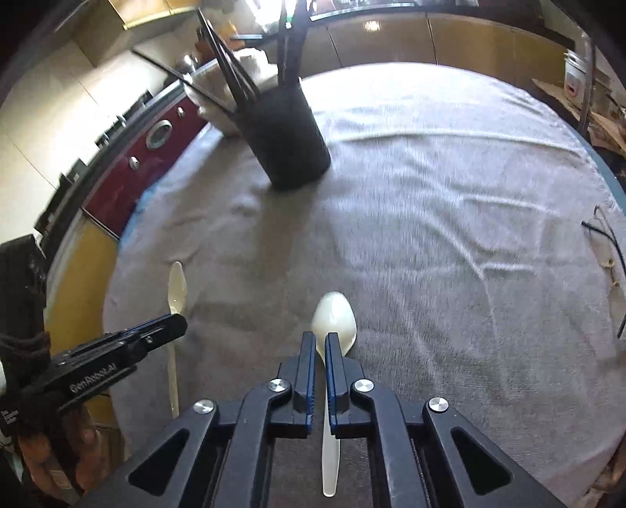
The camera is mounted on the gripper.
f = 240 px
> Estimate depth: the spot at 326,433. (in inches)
5.2 inches
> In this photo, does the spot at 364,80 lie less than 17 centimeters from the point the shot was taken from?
no
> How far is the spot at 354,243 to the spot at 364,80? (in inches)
16.3 inches
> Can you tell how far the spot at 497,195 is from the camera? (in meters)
0.163 meters
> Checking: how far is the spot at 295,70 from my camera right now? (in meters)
0.158 meters
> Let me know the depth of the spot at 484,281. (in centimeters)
14.1 centimeters
